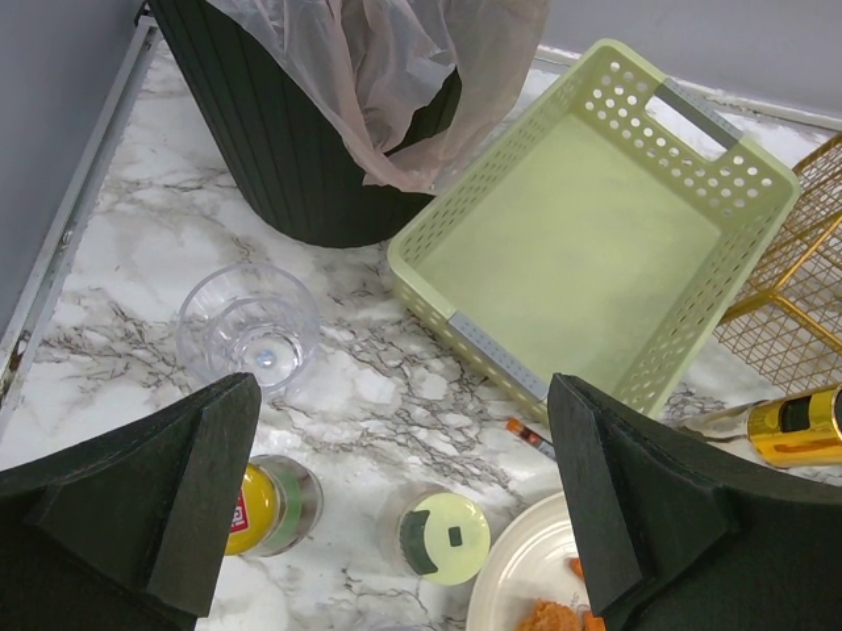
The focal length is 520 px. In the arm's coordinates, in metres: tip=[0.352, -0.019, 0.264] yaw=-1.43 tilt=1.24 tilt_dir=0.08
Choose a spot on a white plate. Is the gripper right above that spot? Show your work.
White plate: at (524, 571)
Spot straight below the gripper: (362, 467)
Error right in the image ~ 0.117 m
Error up in the image ~ -0.072 m
Image right, in the arm's axes = (cos(yaw), sin(yaw)) = (cos(-1.43), sin(-1.43)) = (0.140, -0.990)
Image up, in the arm's axes = (-sin(yaw), cos(yaw)) = (0.990, 0.140)
Move = error right * image right + error up * image up = 0.117 * (0.140, -0.990) + (-0.072) * (0.990, 0.140) = (-0.055, -0.126) m
Goal = tip + move = (0.352, -0.019) + (-0.055, -0.126) = (0.297, -0.145) m
Distance to move = sqrt((-0.055)**2 + (-0.126)**2) = 0.137 m
Lined up (within 0.02 m)? 0.137 >= 0.02, so no
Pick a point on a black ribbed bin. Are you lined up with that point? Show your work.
Black ribbed bin: at (296, 174)
Spot straight below the gripper: (362, 467)
Error right in the image ~ -0.053 m
Error up in the image ~ 0.164 m
Image right, in the arm's axes = (cos(yaw), sin(yaw)) = (cos(-1.43), sin(-1.43)) = (0.140, -0.990)
Image up, in the arm's axes = (-sin(yaw), cos(yaw)) = (0.990, 0.140)
Move = error right * image right + error up * image up = -0.053 * (0.140, -0.990) + 0.164 * (0.990, 0.140) = (0.155, 0.075) m
Goal = tip + move = (0.352, -0.019) + (0.155, 0.075) = (0.507, 0.056) m
Distance to move = sqrt(0.155**2 + 0.075**2) = 0.172 m
Lined up (within 0.02 m)? 0.172 >= 0.02, so no
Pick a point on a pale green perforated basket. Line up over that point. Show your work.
Pale green perforated basket: at (592, 249)
Spot straight below the gripper: (362, 467)
Error right in the image ~ 0.199 m
Error up in the image ~ 0.191 m
Image right, in the arm's axes = (cos(yaw), sin(yaw)) = (cos(-1.43), sin(-1.43)) = (0.140, -0.990)
Image up, in the arm's axes = (-sin(yaw), cos(yaw)) = (0.990, 0.140)
Move = error right * image right + error up * image up = 0.199 * (0.140, -0.990) + 0.191 * (0.990, 0.140) = (0.217, -0.170) m
Goal = tip + move = (0.352, -0.019) + (0.217, -0.170) = (0.569, -0.189) m
Distance to move = sqrt(0.217**2 + (-0.170)**2) = 0.276 m
Lined up before the move (within 0.02 m)? 0.276 >= 0.02, so no
